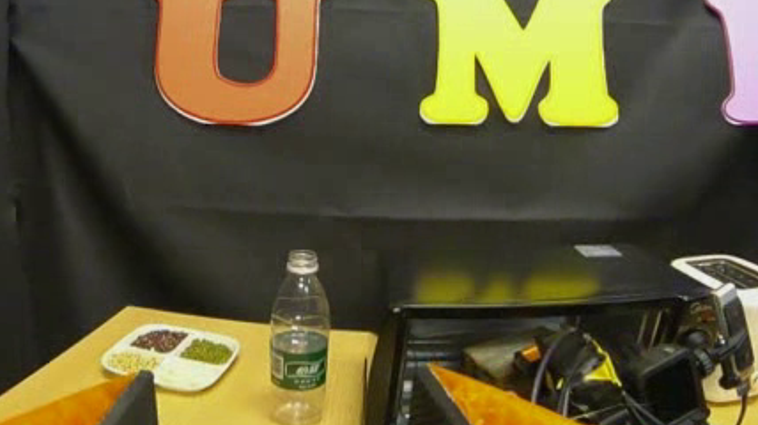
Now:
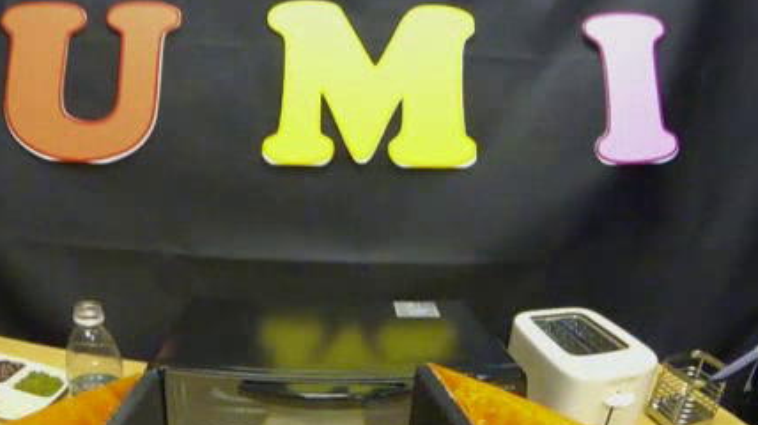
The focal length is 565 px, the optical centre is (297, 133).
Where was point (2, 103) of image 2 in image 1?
[152, 67]
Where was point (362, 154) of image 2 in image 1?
[514, 114]
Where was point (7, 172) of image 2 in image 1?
[158, 136]
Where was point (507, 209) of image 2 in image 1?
[646, 167]
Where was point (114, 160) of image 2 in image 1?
[271, 121]
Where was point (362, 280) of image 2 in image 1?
[519, 234]
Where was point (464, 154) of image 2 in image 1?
[608, 114]
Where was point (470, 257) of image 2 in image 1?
[614, 213]
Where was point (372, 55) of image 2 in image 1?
[520, 20]
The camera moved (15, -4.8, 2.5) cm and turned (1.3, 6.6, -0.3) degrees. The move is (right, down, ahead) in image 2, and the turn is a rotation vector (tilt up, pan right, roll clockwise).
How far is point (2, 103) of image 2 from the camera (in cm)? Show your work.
Same point in image 1: (152, 67)
Lens distortion: too large to triangulate
Estimated depth ≈ 84.5 cm
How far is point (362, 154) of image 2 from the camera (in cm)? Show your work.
Same point in image 1: (514, 114)
Lens distortion: too large to triangulate
Estimated depth ≈ 87.1 cm
